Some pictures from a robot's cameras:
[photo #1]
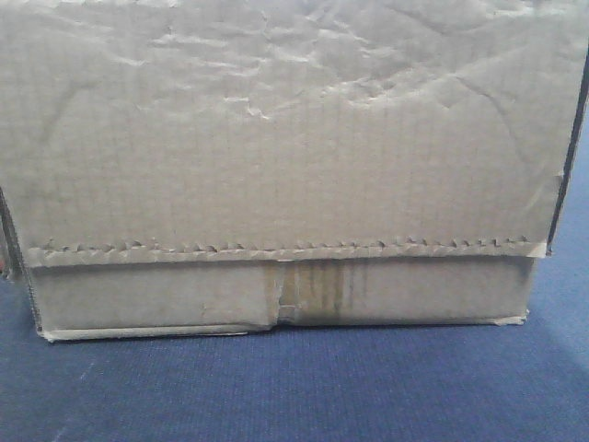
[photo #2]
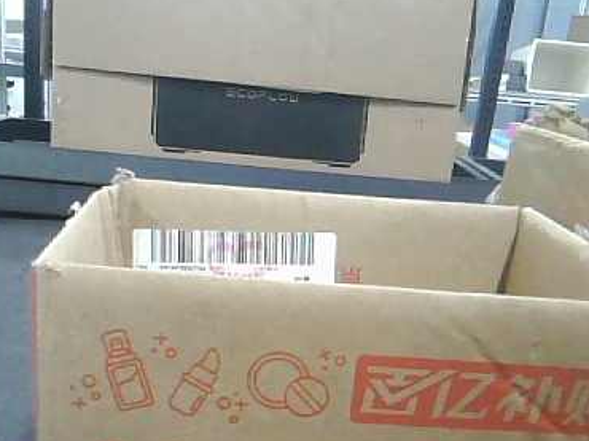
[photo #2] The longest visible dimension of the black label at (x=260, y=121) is 24.4 cm.
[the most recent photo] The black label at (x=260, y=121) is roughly 7.3 cm across.
